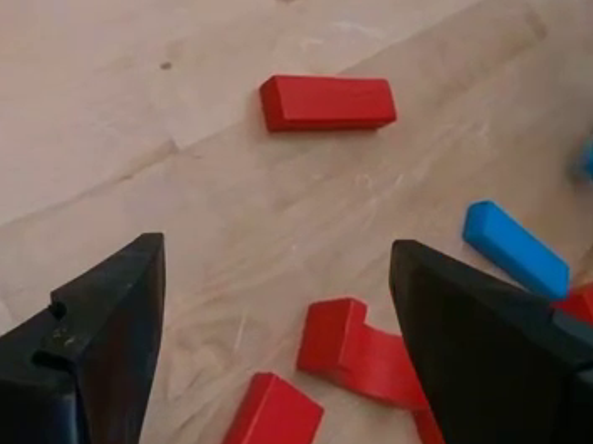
the single red block lateral displacement (inches; positive means right): +1.5
axial distance tip to the single red block (inches): 6.8
